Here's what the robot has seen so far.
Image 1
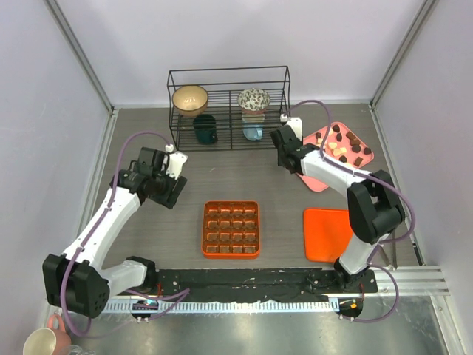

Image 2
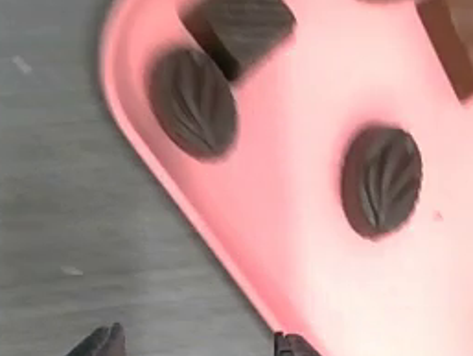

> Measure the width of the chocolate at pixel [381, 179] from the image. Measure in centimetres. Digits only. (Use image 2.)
2.4
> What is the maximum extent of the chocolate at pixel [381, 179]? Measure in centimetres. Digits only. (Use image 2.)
3.5
